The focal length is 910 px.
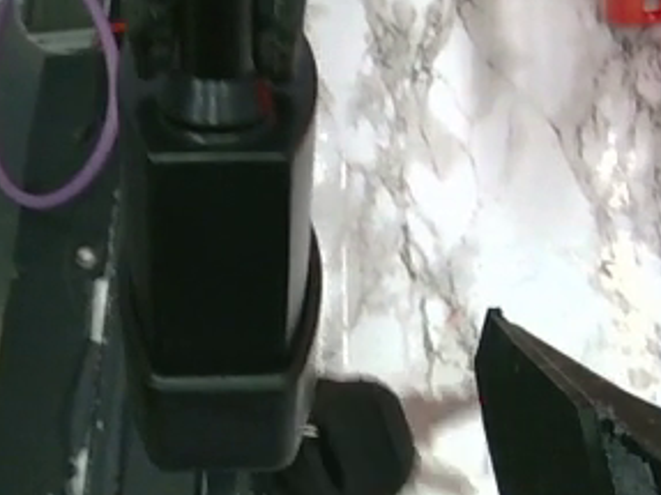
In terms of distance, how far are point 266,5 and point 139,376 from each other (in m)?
0.049

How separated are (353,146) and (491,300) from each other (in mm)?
114

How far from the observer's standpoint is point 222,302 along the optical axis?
104 mm

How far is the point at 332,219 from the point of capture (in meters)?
0.487

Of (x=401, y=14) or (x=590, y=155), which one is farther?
(x=401, y=14)

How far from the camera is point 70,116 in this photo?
1.769ft

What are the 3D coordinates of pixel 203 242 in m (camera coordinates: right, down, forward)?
(-0.014, -0.001, 0.100)

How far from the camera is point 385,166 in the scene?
0.491 meters

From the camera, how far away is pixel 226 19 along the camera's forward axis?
9.4cm

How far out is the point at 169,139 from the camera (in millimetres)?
96

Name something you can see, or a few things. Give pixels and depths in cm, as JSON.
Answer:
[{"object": "round dark knob", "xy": [339, 445], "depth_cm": 41.2}]

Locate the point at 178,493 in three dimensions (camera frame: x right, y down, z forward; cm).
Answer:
(-7.8, 12.5, 45.6)

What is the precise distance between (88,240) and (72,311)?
0.042 metres

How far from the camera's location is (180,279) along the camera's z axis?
10.2 centimetres

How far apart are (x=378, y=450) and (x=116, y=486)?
14.4 cm

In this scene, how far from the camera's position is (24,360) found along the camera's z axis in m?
0.494

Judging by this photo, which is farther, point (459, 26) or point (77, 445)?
point (459, 26)
